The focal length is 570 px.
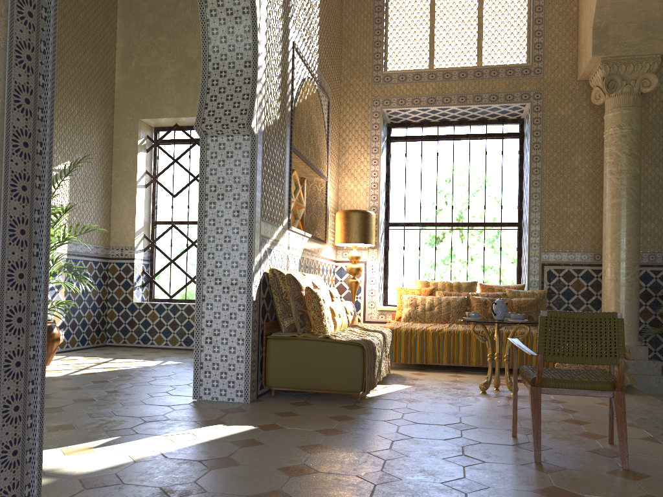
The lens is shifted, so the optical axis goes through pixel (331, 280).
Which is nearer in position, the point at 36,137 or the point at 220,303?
the point at 36,137

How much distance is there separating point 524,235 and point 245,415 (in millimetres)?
7519

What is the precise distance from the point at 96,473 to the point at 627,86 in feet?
32.3

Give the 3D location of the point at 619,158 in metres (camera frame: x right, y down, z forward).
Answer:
(4.85, -2.06, 9.65)

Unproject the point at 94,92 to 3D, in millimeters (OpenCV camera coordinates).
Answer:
(-4932, -3926, 11947)

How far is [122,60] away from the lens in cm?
1261

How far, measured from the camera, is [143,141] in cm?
1269

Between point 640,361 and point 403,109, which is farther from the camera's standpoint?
point 403,109

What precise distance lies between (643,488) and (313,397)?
12.8 ft

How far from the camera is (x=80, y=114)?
11.5 meters

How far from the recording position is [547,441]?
204 inches

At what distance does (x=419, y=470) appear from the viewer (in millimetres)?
4247

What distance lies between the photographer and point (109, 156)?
1249cm

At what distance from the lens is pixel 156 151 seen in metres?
13.1

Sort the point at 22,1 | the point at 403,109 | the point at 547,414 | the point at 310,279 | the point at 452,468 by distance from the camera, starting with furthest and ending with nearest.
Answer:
the point at 403,109 > the point at 310,279 > the point at 547,414 > the point at 452,468 > the point at 22,1

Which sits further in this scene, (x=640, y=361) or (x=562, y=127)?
(x=562, y=127)

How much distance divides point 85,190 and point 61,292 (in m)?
2.18

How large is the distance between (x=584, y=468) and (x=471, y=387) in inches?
145

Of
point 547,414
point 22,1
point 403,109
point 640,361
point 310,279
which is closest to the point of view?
point 22,1

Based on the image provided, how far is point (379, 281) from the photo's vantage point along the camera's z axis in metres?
11.5

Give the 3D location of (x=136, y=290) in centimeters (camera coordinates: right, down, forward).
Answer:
(-426, 23, 1252)

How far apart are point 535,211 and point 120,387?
25.7 feet

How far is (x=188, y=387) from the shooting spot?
7559 mm
